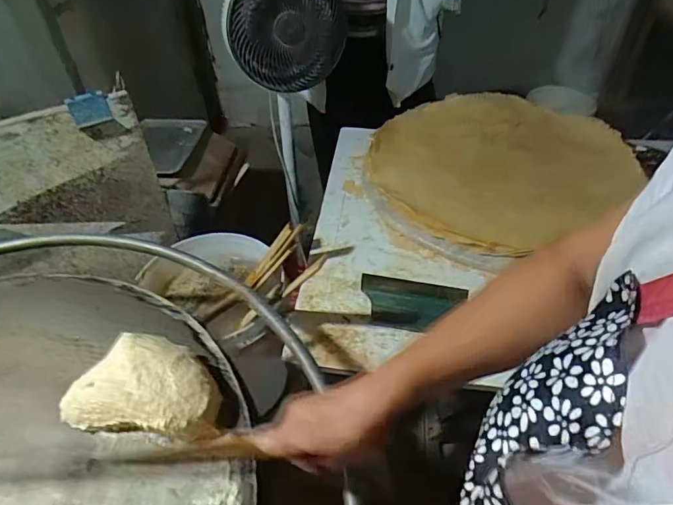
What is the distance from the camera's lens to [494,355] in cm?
38.5

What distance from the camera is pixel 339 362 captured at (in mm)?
756

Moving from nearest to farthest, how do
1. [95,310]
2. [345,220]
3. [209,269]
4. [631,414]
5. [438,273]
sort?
[631,414]
[95,310]
[209,269]
[438,273]
[345,220]

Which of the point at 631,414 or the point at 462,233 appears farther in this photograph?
the point at 462,233

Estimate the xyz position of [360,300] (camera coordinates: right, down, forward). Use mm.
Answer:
(45, 87, 855)

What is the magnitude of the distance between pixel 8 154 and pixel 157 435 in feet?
2.10

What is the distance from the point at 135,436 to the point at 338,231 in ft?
1.95

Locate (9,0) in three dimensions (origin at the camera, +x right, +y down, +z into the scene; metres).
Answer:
(-0.814, -0.629, 1.125)

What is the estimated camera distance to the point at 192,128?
1581 millimetres

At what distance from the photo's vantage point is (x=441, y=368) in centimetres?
38.9

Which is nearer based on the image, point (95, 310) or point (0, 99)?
point (95, 310)

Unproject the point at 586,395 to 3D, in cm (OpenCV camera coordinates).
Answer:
(11.1, 6.3, 20.9)

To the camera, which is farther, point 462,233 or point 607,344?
point 462,233

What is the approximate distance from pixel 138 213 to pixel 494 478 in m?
0.99

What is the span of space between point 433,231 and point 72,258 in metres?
0.76

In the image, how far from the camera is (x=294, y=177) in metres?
1.43

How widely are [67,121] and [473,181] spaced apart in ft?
2.76

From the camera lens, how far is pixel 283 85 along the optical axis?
3.650ft

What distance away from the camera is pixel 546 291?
379 millimetres

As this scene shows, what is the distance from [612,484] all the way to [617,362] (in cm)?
4.9

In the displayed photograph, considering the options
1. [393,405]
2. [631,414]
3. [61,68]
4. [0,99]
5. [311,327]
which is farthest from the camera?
[61,68]

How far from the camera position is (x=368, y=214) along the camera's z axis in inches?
40.77

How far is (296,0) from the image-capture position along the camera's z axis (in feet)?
3.51
